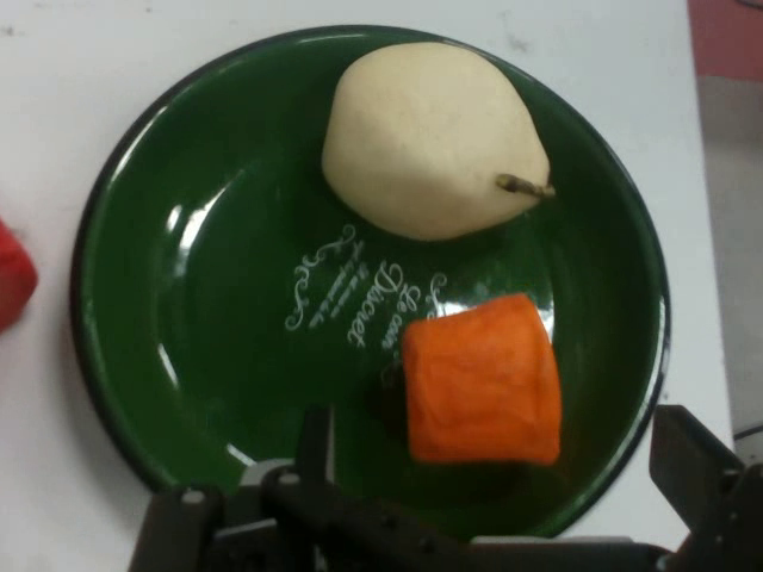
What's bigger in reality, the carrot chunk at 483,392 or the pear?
the pear
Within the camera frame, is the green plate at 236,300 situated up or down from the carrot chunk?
up
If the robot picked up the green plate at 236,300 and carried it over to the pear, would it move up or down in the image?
up
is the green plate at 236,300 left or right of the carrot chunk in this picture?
left
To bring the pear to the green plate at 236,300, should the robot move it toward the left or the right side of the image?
left
